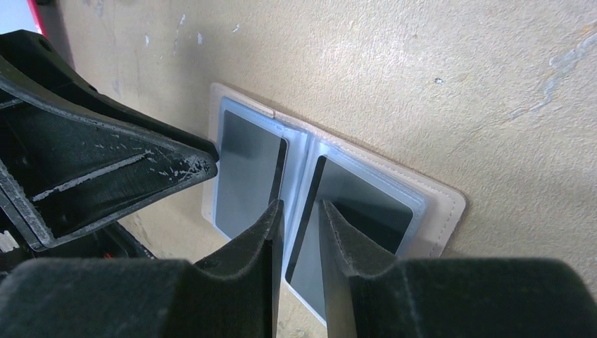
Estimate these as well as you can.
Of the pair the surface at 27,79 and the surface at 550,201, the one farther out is the surface at 27,79.
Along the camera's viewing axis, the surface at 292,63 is 15.3 centimetres out.
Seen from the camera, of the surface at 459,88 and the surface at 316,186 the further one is the surface at 316,186.
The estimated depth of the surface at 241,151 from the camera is 19.0 centimetres.
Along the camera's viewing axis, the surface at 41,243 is 13.5 centimetres out.
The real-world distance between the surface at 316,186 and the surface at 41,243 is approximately 12.8 centimetres.
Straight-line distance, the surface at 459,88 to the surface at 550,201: 4.9 centimetres.
